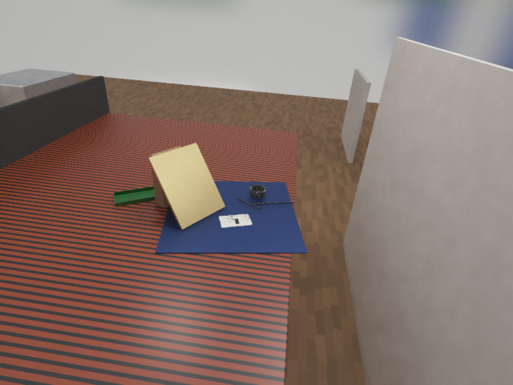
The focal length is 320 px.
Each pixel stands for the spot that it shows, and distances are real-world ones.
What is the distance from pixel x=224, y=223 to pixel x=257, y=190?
8.1 in
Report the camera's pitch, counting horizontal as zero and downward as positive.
30°
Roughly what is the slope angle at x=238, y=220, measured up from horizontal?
0°
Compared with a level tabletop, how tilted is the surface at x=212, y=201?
53°
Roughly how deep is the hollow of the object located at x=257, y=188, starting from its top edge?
0.7 in
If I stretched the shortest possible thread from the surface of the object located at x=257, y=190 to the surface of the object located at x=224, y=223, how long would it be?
3.6 in
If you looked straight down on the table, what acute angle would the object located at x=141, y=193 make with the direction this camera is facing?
62°
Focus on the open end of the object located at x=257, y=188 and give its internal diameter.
1.7 in
